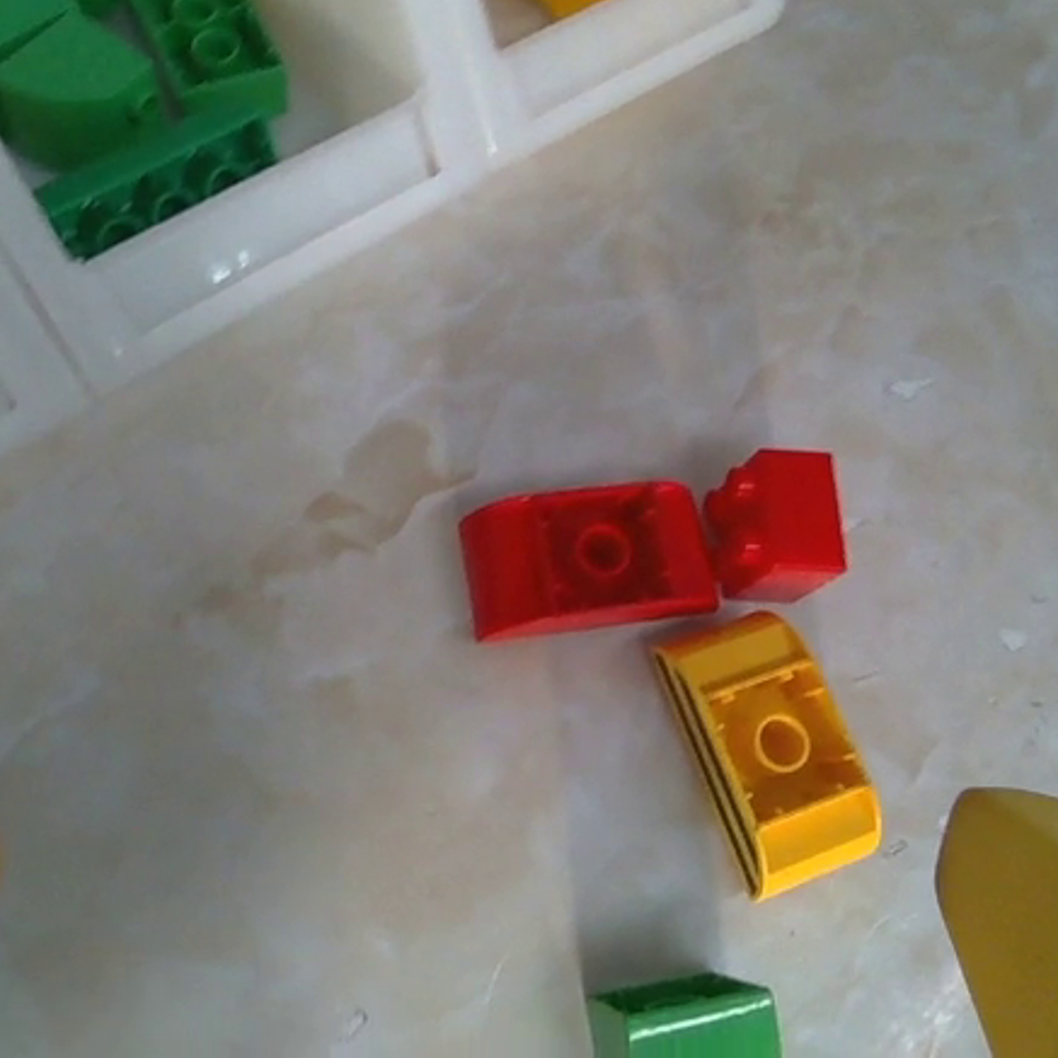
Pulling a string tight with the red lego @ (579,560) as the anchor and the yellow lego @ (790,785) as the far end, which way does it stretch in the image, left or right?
right
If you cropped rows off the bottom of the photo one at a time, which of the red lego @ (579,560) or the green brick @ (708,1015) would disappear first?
the green brick
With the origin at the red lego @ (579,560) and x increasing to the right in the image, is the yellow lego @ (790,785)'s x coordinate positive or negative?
positive
